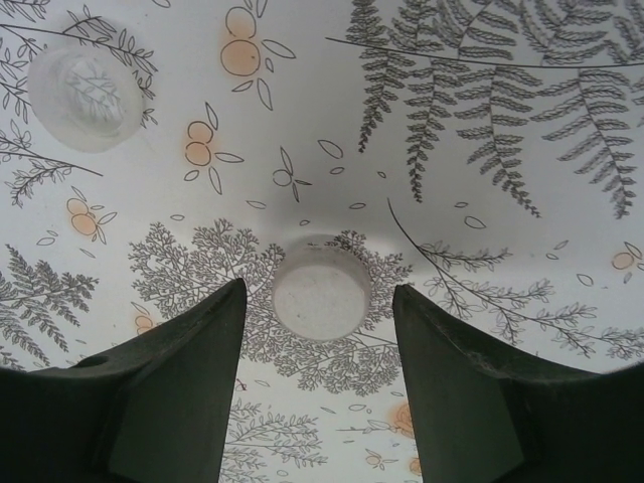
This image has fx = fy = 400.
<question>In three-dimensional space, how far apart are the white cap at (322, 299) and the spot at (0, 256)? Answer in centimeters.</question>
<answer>14.7 cm</answer>
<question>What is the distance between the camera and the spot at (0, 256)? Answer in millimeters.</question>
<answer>173 mm</answer>
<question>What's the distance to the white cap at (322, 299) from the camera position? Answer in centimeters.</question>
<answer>14.3 cm</answer>
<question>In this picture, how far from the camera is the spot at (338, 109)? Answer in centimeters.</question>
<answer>13.1 cm</answer>
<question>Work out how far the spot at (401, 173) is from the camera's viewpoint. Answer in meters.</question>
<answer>0.140 m</answer>
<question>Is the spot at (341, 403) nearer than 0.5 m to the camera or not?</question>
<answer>yes</answer>
